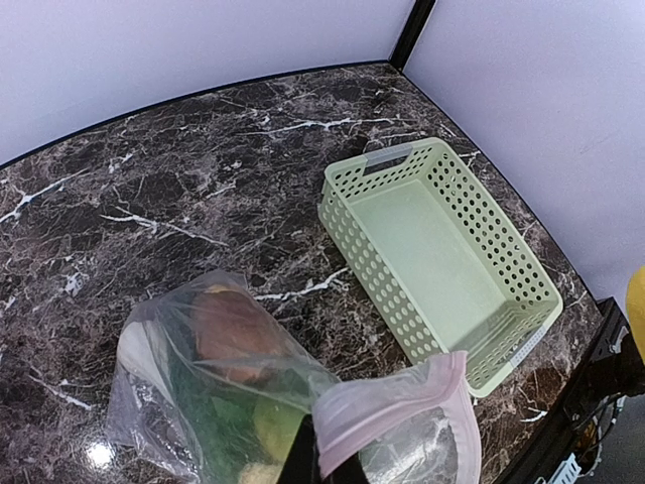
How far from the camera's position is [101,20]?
0.335 meters

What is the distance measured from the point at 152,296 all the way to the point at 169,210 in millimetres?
114

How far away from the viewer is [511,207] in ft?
1.820

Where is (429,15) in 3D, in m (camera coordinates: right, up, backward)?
(0.260, 0.510, -0.630)

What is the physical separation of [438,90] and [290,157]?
0.450m

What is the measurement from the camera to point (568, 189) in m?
0.540

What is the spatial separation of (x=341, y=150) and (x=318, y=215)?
5.39 inches

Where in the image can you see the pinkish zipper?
(403,393)

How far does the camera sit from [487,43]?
0.558m

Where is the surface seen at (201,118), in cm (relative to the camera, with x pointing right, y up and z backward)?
(-17.3, 19.1, -48.8)

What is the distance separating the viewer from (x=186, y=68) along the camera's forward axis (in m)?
0.488

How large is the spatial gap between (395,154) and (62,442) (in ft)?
1.650

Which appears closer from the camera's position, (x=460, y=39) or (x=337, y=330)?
(x=337, y=330)

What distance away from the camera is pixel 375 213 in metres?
0.464

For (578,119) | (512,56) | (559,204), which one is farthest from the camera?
(559,204)

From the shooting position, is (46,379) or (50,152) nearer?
(46,379)

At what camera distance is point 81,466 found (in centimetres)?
23.8

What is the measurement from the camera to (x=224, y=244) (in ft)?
1.299
